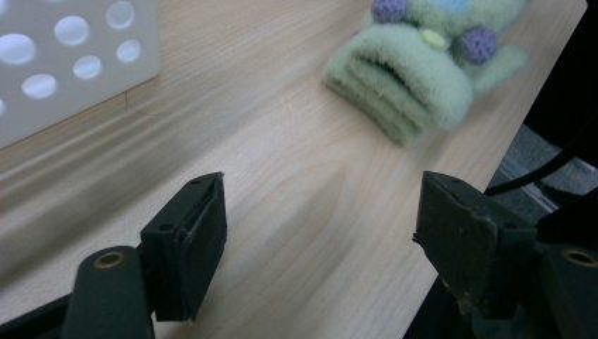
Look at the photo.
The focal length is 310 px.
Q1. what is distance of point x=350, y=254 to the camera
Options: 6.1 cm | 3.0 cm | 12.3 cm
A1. 12.3 cm

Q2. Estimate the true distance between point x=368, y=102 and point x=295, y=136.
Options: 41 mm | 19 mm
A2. 41 mm

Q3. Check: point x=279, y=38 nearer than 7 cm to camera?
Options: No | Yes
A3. No

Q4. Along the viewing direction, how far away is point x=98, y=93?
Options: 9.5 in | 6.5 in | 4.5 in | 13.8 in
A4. 4.5 in

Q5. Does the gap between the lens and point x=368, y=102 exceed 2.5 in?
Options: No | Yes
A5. Yes

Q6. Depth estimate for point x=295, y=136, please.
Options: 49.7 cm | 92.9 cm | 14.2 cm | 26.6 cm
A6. 14.2 cm

